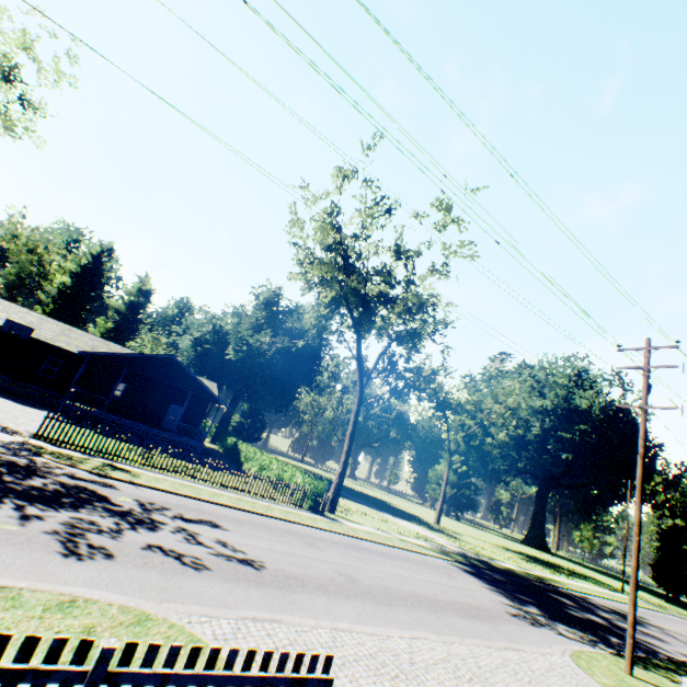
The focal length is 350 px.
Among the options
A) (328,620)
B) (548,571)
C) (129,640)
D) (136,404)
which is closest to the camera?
(129,640)

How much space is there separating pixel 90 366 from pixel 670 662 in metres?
39.5

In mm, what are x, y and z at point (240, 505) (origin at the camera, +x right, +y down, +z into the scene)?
(-4626, 7318, 15701)

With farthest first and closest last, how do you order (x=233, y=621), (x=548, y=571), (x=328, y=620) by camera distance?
1. (x=548, y=571)
2. (x=328, y=620)
3. (x=233, y=621)

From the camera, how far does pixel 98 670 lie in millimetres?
2894

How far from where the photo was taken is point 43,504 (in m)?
8.70

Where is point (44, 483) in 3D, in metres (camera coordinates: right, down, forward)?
(-8.70, 4.10, 10.14)

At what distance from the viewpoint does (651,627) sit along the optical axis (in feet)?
74.1

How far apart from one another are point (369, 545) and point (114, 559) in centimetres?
1327

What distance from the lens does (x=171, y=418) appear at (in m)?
32.0

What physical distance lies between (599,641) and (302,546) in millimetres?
13086

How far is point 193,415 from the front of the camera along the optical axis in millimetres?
32878

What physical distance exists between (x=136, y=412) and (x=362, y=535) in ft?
71.7

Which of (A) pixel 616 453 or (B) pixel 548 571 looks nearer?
(B) pixel 548 571

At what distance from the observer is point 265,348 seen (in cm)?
4273

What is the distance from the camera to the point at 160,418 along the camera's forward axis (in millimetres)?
31492

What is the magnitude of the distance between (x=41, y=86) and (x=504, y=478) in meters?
82.1

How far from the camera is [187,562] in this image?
27.2ft

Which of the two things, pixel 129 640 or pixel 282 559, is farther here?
pixel 282 559

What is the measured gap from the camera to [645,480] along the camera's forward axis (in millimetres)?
54077

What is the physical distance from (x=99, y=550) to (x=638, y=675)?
54.4 ft

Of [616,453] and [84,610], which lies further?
[616,453]

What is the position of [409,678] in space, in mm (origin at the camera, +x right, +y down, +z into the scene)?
(1226, 6267, 6522)
